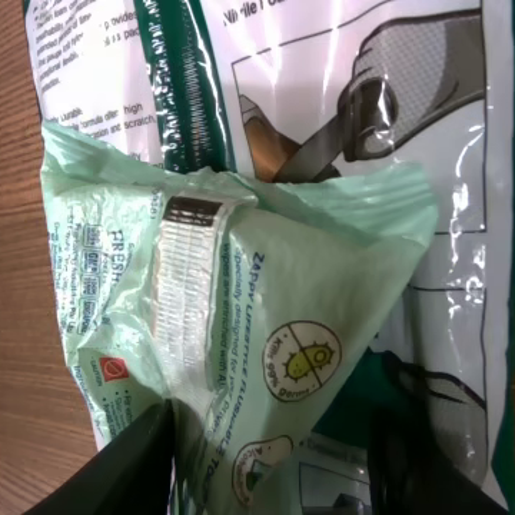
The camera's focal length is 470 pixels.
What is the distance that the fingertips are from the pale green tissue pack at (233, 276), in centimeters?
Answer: 4.0
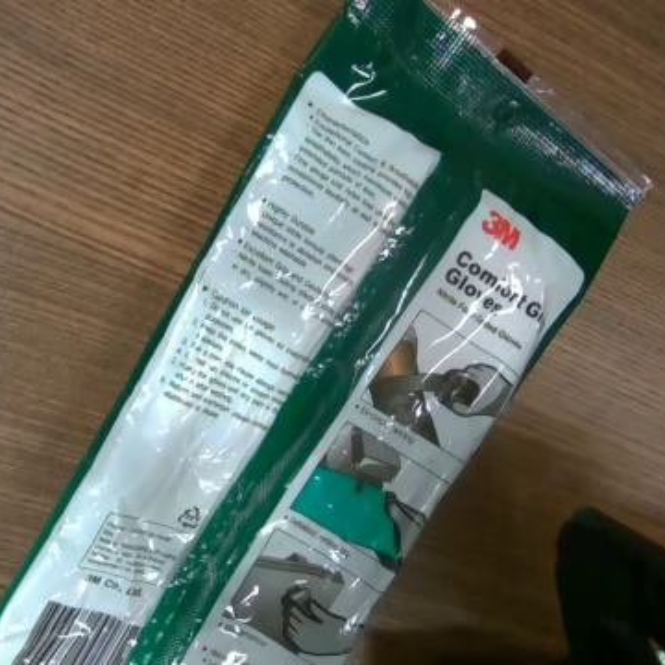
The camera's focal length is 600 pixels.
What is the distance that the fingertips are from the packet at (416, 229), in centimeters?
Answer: 14.0
